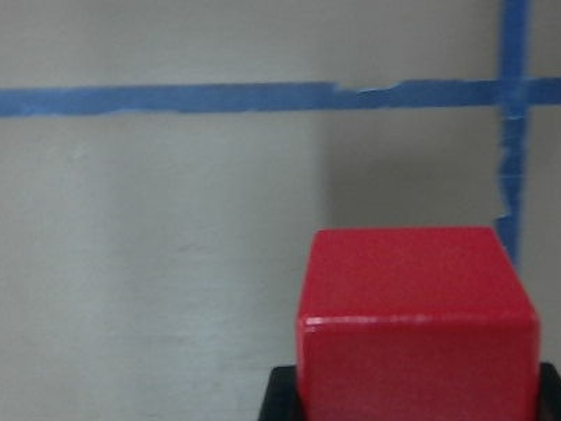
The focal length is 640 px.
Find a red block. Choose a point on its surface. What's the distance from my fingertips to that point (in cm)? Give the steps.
Where the fingertips would meet: pixel (410, 400), depth ≈ 16.0 cm
Red block: pixel (420, 325), depth ≈ 13.2 cm
Ahead = object depth - fingertip depth = 13.2 - 16.0 = -2.8 cm
Right of the fingertips ≈ 0.0 cm
Down from the fingertips ≈ -2.6 cm
Straight-line distance = √(ahead² + right² + down²) = √((-2.8)² + 0.0² + (-2.6)²) = 3.8 cm
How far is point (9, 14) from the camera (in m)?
0.24
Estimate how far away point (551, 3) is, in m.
0.25
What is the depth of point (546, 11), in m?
0.25
